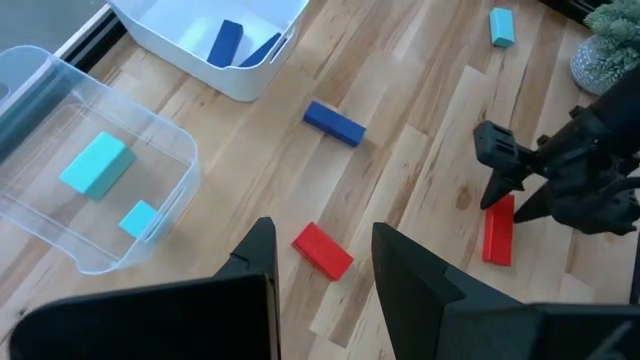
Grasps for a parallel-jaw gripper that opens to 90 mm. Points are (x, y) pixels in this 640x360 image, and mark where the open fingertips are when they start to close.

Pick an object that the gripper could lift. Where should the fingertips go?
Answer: [[325, 140], [341, 112]]

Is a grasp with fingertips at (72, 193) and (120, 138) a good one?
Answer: Yes

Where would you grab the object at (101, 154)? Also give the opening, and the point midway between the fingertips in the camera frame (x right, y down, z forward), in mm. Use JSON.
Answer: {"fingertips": [[77, 197], [132, 145]], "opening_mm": 74, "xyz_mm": [-227, -13, 338]}

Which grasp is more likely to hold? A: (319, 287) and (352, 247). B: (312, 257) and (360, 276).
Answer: A

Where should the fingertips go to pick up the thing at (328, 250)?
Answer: [[305, 270], [335, 235]]

